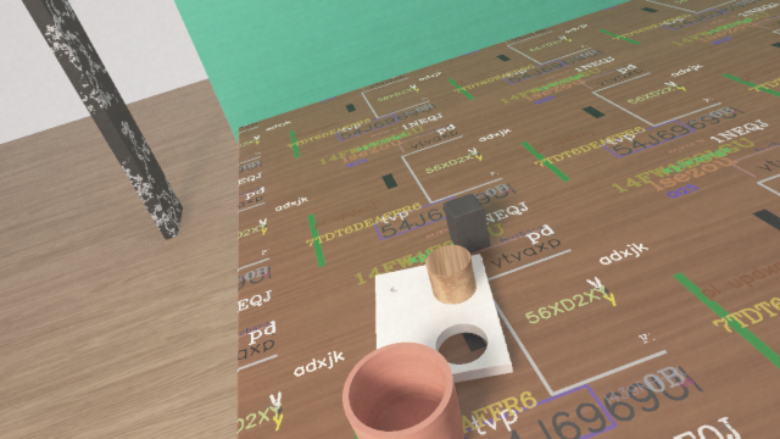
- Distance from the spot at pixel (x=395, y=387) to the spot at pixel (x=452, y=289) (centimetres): 8.5
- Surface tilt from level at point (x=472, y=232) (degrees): 90
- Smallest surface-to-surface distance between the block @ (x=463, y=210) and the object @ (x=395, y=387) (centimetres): 13.6
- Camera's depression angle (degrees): 34
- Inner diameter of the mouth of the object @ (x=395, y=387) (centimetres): 5.3
